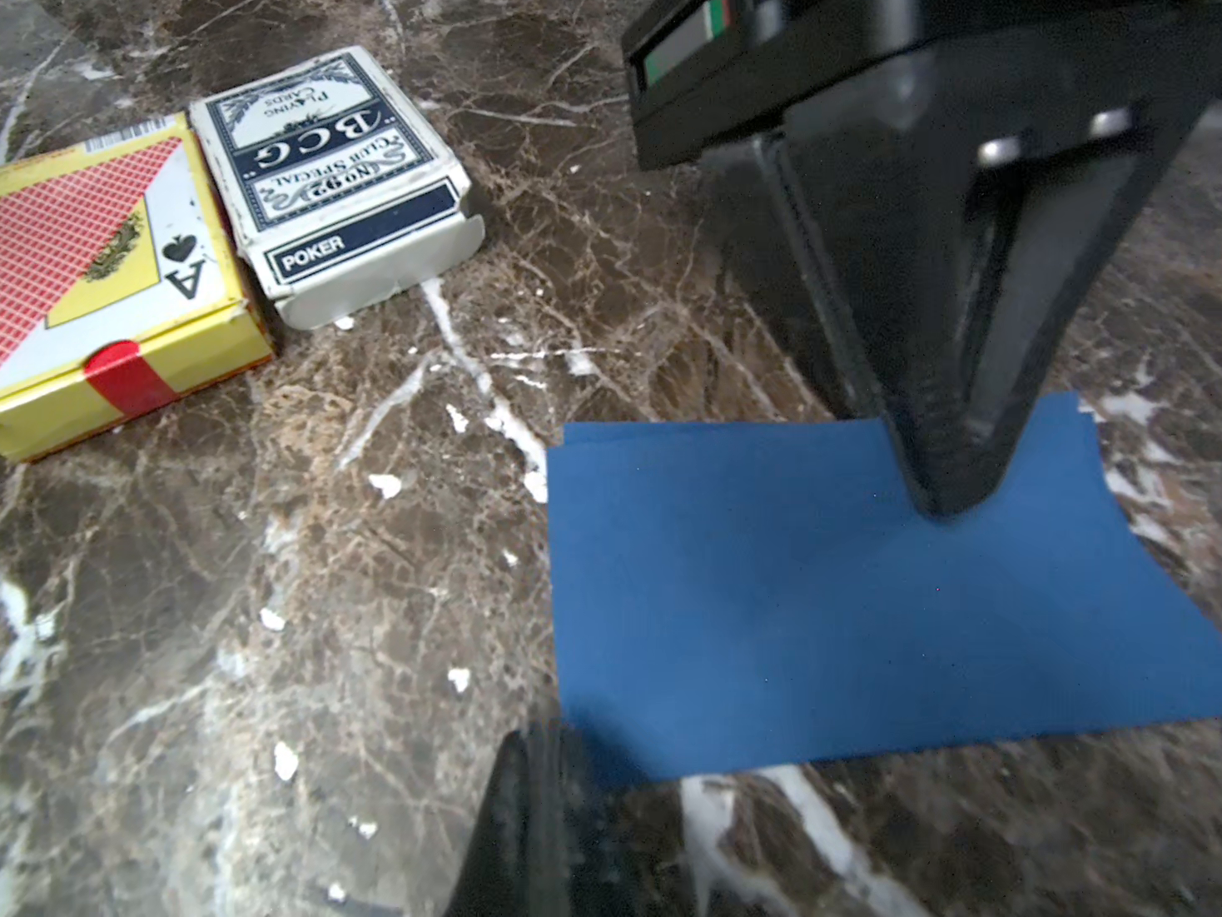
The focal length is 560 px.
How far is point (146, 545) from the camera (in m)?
0.129
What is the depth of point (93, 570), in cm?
12.7
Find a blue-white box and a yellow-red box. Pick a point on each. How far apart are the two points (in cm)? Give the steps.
Blue-white box: at (330, 177), depth: about 16.6 cm
Yellow-red box: at (88, 281), depth: about 15.0 cm
Difference across the image: about 6.7 cm
Depth difference = 16.6 - 15.0 = 1.6 cm
Straight-line distance = sqrt(difference across the image^2 + depth difference^2) = sqrt(6.7^2 + 1.6^2) = 6.9 cm
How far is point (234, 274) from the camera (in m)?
0.147
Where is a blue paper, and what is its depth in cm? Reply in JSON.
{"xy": [866, 609], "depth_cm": 10.8}
